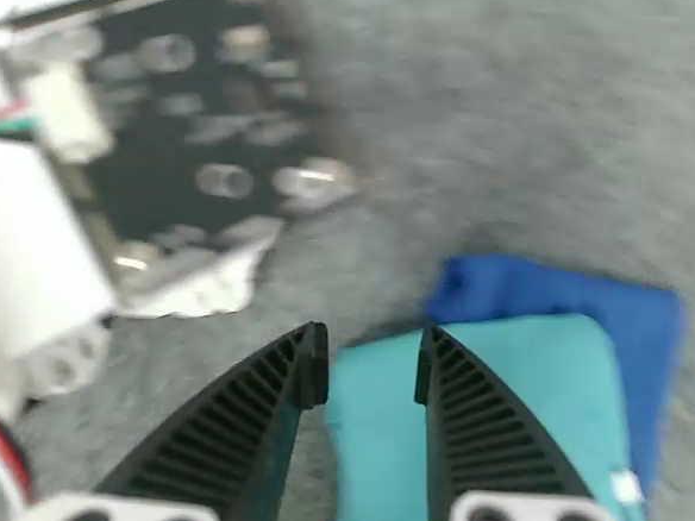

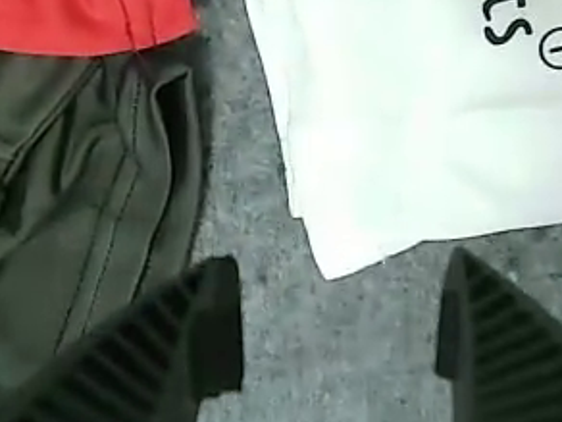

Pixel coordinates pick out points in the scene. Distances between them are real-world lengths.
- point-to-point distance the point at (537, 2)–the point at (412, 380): 118 mm.
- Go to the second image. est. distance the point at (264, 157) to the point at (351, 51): 41 mm.
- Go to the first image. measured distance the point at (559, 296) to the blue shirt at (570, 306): 7 mm.
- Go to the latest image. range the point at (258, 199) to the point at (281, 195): 7 mm.
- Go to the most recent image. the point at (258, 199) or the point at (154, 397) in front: The point at (154, 397).
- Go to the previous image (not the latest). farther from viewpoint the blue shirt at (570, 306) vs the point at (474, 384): The blue shirt at (570, 306).
